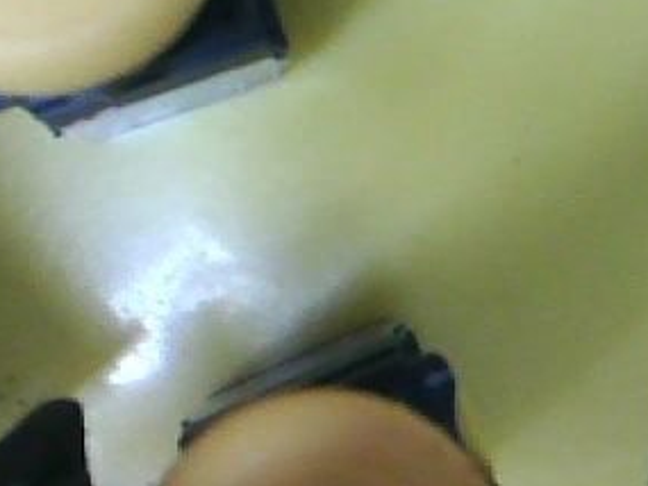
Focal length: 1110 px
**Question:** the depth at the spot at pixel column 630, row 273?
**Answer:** 0.18 m.

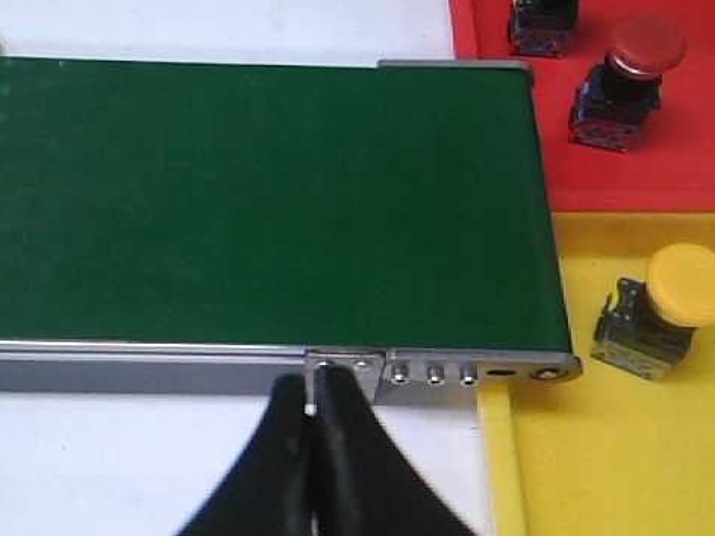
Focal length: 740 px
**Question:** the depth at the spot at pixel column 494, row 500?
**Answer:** 0.33 m.

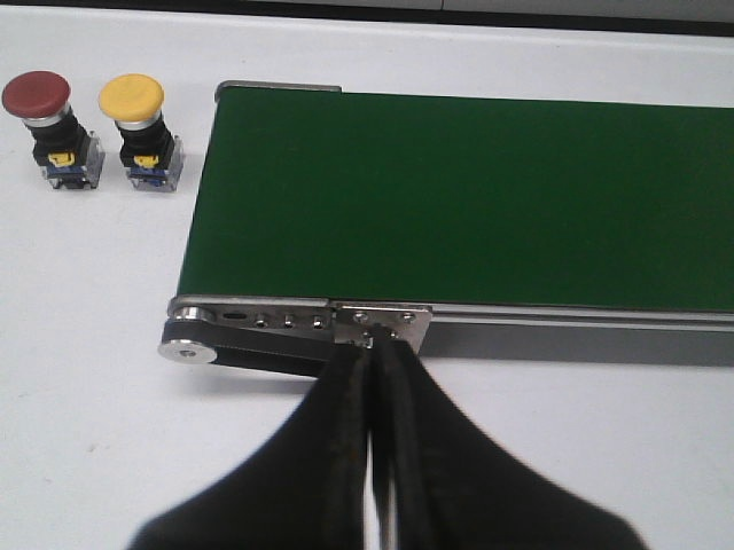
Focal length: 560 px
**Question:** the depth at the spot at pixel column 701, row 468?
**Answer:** 0.32 m.

